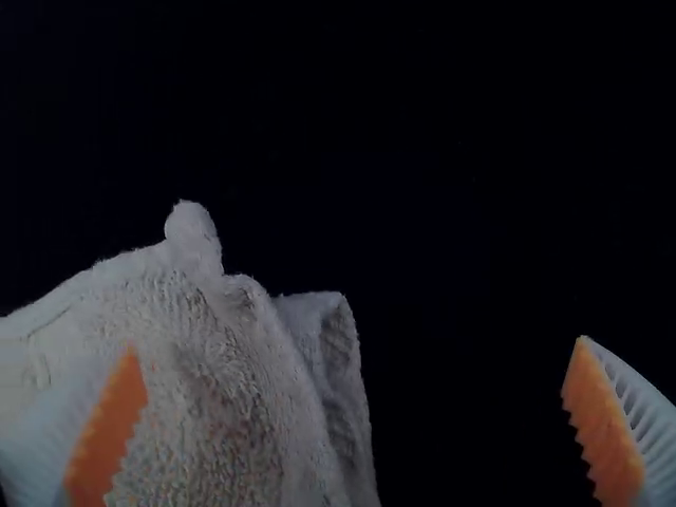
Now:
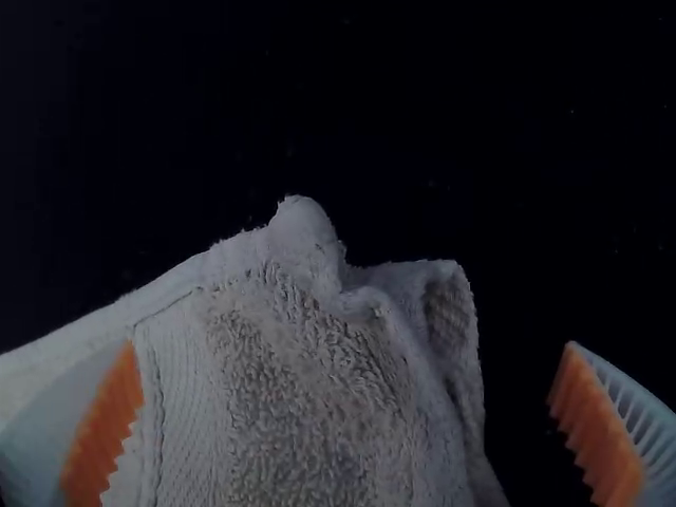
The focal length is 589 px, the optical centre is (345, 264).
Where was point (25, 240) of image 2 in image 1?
out of view
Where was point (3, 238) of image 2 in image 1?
out of view
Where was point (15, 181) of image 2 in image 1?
out of view
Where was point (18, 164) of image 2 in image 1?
out of view
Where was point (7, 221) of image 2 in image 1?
out of view
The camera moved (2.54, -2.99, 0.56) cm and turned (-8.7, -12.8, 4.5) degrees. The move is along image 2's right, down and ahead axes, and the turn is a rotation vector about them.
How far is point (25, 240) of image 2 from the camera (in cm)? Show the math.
Same point in image 1: out of view, so can't triangulate
Estimated depth ≈ 23.3 cm
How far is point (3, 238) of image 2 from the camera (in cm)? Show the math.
Same point in image 1: out of view, so can't triangulate
Estimated depth ≈ 24.7 cm
